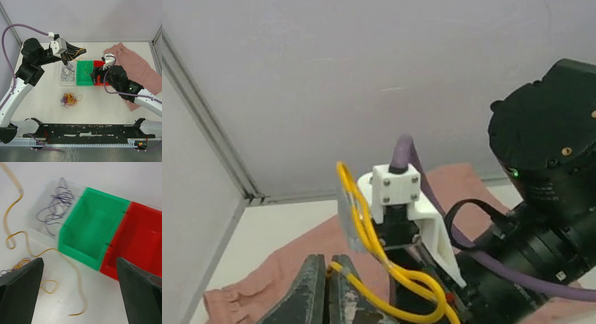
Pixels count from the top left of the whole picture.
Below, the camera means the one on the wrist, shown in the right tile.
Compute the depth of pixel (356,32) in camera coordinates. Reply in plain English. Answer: 78.0cm.
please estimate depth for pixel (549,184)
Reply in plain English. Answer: Looks like 24.2cm.
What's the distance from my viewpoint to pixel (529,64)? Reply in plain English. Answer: 77.3cm.
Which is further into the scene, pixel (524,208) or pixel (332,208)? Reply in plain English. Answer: That's pixel (332,208).
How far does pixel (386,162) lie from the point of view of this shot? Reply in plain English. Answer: Maybe 93.8cm.
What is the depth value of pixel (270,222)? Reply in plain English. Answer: Depth: 91.9cm.
